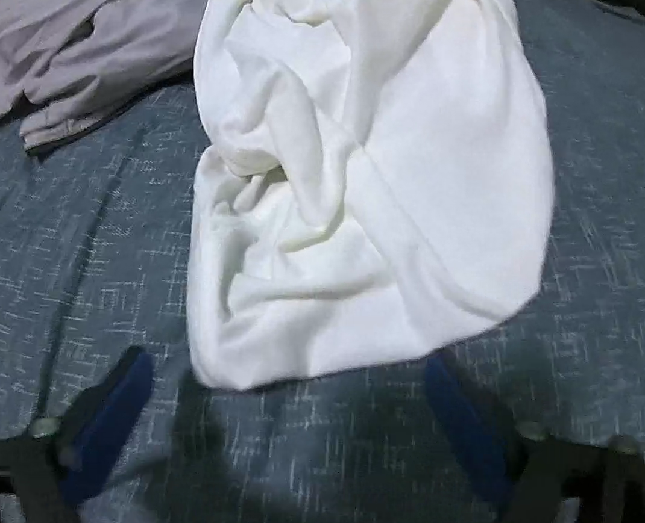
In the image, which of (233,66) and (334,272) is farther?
(233,66)

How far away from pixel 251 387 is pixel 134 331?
0.06 meters

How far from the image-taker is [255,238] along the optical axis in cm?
15.0

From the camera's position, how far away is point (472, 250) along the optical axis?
0.493ft

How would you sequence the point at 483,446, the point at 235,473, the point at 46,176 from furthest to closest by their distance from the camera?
the point at 46,176 → the point at 235,473 → the point at 483,446

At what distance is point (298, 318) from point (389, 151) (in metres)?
0.09

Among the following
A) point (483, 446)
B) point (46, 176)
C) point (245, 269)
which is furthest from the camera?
point (46, 176)

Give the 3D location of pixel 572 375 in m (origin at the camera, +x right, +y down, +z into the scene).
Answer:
(0.109, 0.049, 0.128)

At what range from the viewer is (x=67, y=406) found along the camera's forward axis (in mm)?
125

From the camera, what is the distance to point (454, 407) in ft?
0.33

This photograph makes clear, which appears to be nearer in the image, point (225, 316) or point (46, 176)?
point (225, 316)

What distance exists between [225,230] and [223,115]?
0.07 metres

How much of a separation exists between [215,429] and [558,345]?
146 millimetres

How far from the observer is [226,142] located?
0.17m

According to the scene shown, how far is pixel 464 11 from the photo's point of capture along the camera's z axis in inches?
7.71

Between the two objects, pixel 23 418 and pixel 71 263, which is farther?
pixel 71 263

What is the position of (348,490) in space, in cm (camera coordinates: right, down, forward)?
(1.1, 8.2, 11.4)

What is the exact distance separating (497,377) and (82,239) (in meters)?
0.21

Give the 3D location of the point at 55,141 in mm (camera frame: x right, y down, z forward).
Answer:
(-200, -91, 215)

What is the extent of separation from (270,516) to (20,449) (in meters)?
0.09

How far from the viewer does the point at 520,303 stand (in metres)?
0.14

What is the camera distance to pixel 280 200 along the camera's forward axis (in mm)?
159

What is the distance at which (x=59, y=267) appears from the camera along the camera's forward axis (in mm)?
161
